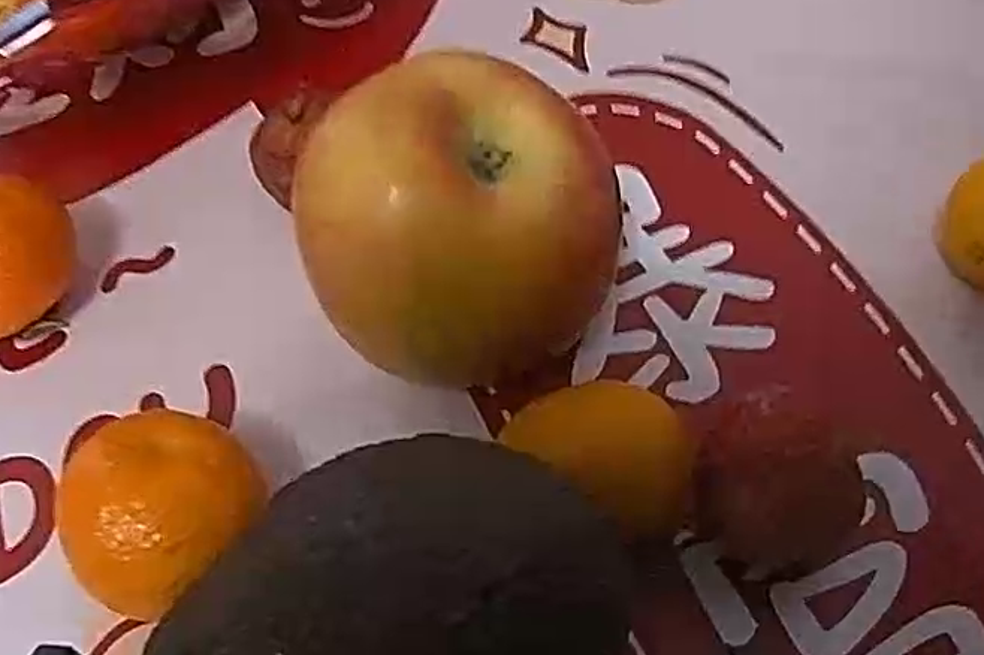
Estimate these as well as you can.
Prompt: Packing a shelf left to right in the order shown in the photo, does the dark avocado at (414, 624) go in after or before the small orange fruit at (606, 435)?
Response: before

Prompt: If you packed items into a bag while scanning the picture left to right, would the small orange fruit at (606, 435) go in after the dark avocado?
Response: yes

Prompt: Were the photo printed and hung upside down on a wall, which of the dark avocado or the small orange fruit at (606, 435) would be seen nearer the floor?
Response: the small orange fruit

